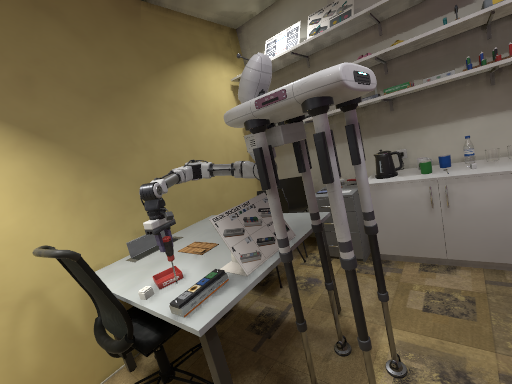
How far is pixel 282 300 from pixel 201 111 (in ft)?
6.224

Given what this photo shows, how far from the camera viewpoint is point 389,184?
2044mm

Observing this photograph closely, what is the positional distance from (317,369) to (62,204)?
5.929 feet

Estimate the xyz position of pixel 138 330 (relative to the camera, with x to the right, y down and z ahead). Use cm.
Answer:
(-60.9, 71.8, 130.5)

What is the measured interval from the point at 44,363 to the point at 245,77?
6.327ft

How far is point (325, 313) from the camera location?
180.0 centimetres

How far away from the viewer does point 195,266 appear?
1.330 m

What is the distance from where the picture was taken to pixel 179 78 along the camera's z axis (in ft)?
7.625

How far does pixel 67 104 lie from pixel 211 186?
128.2 cm

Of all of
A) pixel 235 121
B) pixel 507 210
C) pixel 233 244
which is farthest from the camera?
pixel 507 210

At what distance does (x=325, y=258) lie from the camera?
4.396 ft

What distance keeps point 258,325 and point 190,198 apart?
1.203 m

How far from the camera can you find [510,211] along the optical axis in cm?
164.9

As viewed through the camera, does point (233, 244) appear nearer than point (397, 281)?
Yes

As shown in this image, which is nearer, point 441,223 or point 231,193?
point 441,223

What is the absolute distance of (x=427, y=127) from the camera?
2150 mm

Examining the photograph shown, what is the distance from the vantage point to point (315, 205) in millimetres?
1279

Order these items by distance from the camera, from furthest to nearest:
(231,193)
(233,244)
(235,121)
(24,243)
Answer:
(231,193) → (24,243) → (233,244) → (235,121)

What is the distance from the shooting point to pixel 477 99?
1915 millimetres

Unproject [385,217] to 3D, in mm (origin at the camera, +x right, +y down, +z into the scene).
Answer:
(1099, 216, 2137)

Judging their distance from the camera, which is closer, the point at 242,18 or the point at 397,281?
the point at 397,281

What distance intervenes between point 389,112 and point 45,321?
2.972 metres

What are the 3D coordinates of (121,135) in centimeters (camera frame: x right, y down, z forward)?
(-100.8, -42.4, 188.8)
